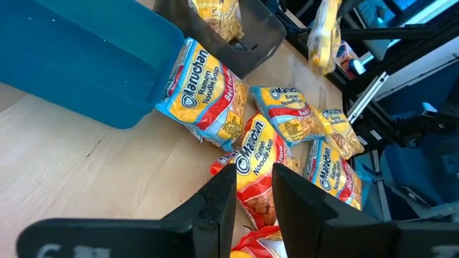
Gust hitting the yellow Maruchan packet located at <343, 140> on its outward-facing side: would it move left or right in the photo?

Left

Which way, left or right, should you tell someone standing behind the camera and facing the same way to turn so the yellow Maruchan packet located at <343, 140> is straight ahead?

Right

